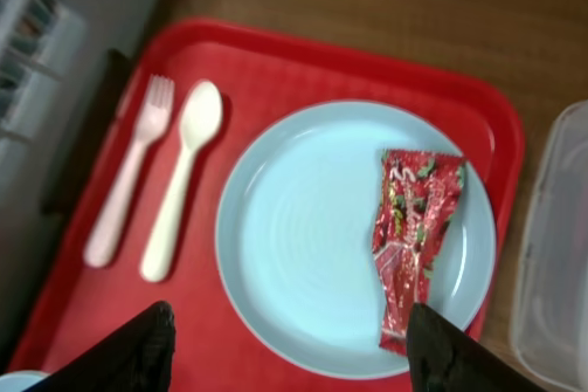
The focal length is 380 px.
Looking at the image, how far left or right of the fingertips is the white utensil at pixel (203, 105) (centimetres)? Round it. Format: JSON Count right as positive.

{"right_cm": -7}

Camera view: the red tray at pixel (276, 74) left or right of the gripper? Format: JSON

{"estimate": "left"}

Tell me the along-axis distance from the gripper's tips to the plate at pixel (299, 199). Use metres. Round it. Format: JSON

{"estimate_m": 0.18}

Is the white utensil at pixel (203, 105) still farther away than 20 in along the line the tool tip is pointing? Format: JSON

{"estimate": false}

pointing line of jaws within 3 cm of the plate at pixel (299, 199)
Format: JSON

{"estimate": false}

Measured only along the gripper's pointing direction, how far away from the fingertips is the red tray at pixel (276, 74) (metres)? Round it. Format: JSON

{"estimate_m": 0.25}

